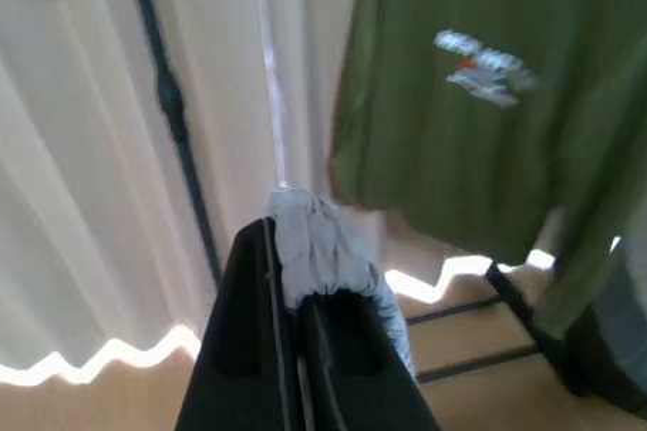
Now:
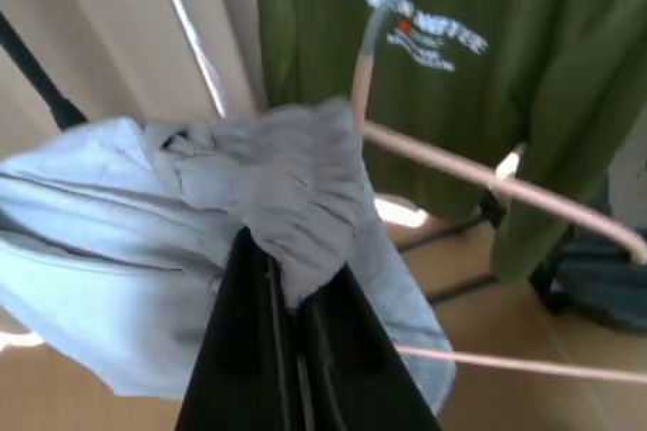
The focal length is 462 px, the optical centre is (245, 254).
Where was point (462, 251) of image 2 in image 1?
[480, 325]
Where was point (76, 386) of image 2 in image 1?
[69, 427]
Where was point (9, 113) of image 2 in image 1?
[89, 118]
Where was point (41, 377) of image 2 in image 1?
[32, 415]
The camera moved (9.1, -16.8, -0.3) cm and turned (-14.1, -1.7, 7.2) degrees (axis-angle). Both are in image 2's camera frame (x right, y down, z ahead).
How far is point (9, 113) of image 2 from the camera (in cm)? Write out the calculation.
Same point in image 1: (89, 118)
Lens distortion: small
Corrected for the turn = (89, 118) rotated by (14.1, 1.7, -7.2) degrees = (64, 8)
Parallax in y = 8 − 113 = -105 px
Pixels from centre = 8 − 254 = -246 px
Depth = (focal length × move down − pixels from centre × move ahead) / parallax = (462 × (-16.8) − (-246) × (-0.3)) / (-105) = (-7761.6 − 73.8) / (-105) = -7835.4 / (-105) = 74.6 cm
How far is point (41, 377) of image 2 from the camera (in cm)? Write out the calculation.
Same point in image 1: (32, 415)
Lens distortion: small
Corrected for the turn = (32, 415) rotated by (14.1, 1.7, -7.2) degrees = (73, 317)
Parallax in y = 317 − 377 = -60 px
Pixels from centre = 317 − 254 = 63 px
Depth = (focal length × move down − pixels from centre × move ahead) / parallax = (462 × (-16.8) − 63 × (-0.3)) / (-60) = (-7761.6 − (-18.9)) / (-60) = -7742.7 / (-60) = 129.0 cm
